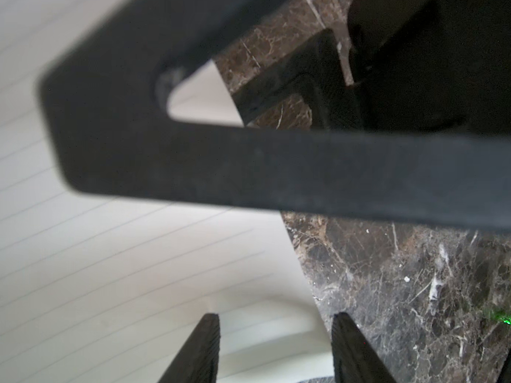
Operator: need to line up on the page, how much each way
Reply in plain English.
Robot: Go 8.4 cm left and 1.2 cm up.
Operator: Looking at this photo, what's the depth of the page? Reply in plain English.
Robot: Maybe 10.5 cm.
